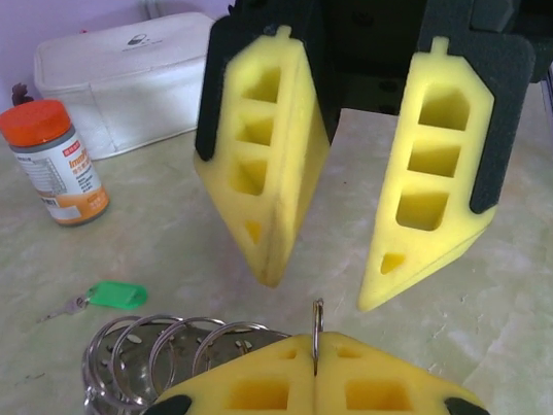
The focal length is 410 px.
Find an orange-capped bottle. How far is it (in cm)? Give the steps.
Location: (37, 130)
Edges: (24, 104), (84, 221)
Apparent size = sqrt((84 - 24)^2 + (221 - 104)^2) = 131 px
Actual size ≈ 11.4 cm
Distance = focal length * actual size / apparent size = 410 * 11.4 / 131 = 35.7 cm
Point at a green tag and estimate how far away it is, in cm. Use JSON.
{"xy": [112, 295], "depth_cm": 30.9}
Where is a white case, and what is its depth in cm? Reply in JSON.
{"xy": [127, 81], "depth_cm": 45.4}
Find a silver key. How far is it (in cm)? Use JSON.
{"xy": [78, 303], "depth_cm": 30.9}
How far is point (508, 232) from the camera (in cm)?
33.6
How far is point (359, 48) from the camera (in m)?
0.129
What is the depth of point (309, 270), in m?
0.321
